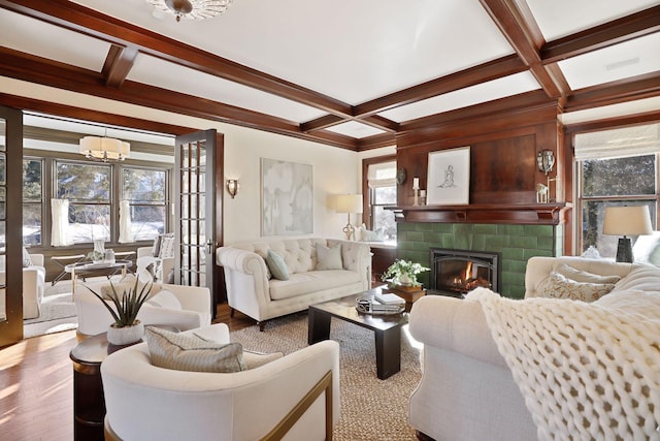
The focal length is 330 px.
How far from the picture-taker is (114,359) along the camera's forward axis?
1.14m

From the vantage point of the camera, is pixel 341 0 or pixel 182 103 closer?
pixel 341 0

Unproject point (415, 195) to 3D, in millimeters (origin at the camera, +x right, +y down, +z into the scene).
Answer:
(1270, -369, 4949)

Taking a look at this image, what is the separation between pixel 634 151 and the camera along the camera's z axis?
3559mm

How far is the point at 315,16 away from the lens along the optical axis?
7.65ft

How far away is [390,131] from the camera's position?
5.12 m

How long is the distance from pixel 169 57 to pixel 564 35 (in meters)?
3.14

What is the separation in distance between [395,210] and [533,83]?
2.38 m

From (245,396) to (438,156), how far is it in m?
4.32

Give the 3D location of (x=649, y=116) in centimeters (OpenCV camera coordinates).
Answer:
(334, -109, 347)

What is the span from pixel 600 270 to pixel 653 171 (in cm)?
186

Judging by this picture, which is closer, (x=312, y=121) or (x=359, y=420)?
(x=359, y=420)

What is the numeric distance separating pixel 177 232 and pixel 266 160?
1580mm

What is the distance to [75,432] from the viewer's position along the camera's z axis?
161 centimetres

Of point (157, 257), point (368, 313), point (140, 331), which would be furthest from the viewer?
point (157, 257)

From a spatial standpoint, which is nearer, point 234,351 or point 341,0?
point 234,351

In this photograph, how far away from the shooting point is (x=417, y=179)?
4859 mm

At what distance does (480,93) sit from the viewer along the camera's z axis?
384 cm

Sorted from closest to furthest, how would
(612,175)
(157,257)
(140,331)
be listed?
(140,331) < (612,175) < (157,257)

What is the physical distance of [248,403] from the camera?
40.5 inches

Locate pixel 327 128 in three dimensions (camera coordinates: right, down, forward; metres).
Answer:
(-0.04, -1.43, 5.15)

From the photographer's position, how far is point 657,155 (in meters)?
3.52

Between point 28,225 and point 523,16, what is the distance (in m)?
7.56
